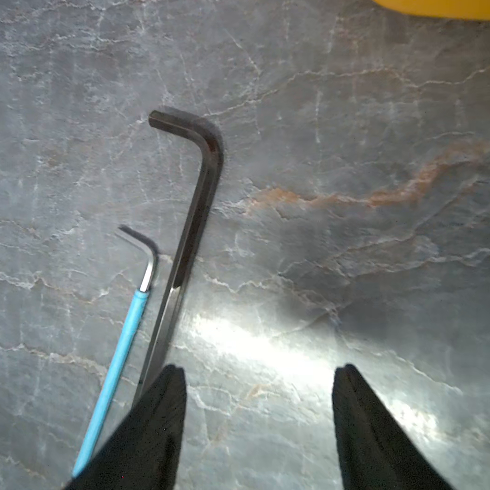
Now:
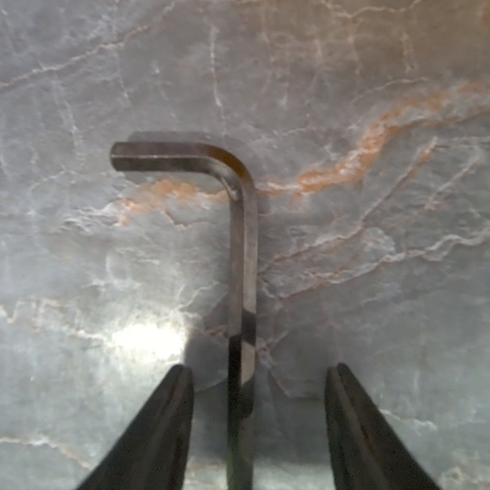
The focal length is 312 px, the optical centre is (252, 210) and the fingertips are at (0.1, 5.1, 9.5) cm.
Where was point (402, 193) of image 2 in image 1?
[447, 213]
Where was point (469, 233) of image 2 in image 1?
out of view
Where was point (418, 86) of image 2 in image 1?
[465, 137]
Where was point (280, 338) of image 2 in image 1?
[346, 305]
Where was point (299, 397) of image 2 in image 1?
[356, 349]
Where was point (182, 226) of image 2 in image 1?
[286, 219]
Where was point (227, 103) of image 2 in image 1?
[324, 141]
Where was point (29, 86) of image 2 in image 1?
[201, 123]
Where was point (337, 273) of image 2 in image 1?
[392, 265]
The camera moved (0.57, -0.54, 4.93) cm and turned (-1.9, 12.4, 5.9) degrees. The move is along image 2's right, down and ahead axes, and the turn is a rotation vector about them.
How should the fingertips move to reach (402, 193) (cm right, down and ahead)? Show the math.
In image 1: (447, 213)
Lens distortion: small
Without the rotation = (447, 213) rotated by (1.9, -12.4, -5.9) degrees = (362, 188)
Parallax in x = 362 − 402 = -40 px
Pixels from centre = 362 − 252 = 110 px
Depth = (focal length × move right − pixels from centre × move ahead) ÷ parallax = (312 × 0.57 − 110 × 4.93) ÷ (-40) = (177.84 − 542.3) ÷ (-40) = -364.46 ÷ (-40) = 9.1 cm
Right of the camera = (x − centre x) × depth ÷ focal length = (402 − 252) × 9.1 ÷ 312 = 4.4 cm
Down from the camera = (y − centre y) × depth ÷ focal length = (193 − 210) × 9.1 ÷ 312 = -0.5 cm
Offset = (right, down, depth) − fingertips = (4.4, -0.5, 9.1) − (0.1, 5.1, 9.5) = (4.3, -5.6, -0.4) cm
Between the fingers? no
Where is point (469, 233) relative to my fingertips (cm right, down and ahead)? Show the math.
In image 1: out of view, so can't triangulate
Depth by eye ≈ 9.3 cm
Right of the camera = (x − centre x) × depth ÷ focal length = (469 − 252) × 9.3 ÷ 312 = 6.5 cm
Down from the camera = (y − centre y) × depth ÷ focal length = (233 − 210) × 9.3 ÷ 312 = 0.7 cm
Offset = (right, down, depth) − fingertips = (6.5, 0.7, 9.3) − (0.1, 5.1, 9.5) = (6.4, -4.4, -0.2) cm
Between the fingers? no
